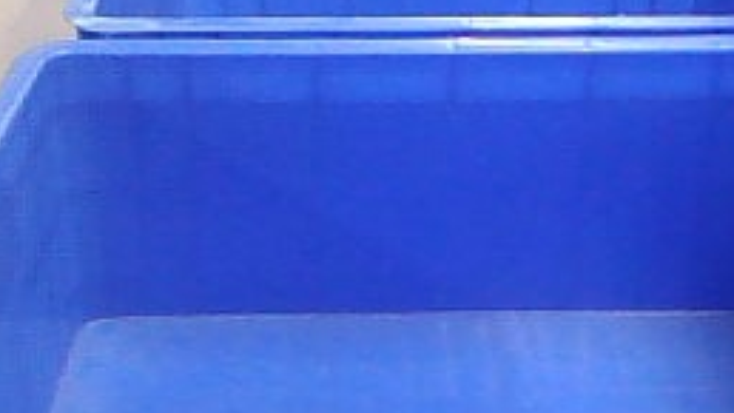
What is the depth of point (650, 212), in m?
0.730
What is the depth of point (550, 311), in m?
0.753
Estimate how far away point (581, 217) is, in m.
0.733
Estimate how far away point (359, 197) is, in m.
0.728
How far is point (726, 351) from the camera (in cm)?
73.1
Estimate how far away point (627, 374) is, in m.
0.714
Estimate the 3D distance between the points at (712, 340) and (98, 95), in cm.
34.4
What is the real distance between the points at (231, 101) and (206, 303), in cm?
12.0
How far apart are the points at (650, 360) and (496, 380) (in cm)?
8.2
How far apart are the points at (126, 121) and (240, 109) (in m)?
0.058
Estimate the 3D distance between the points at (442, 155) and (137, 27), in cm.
17.1
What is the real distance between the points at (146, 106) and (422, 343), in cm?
19.1
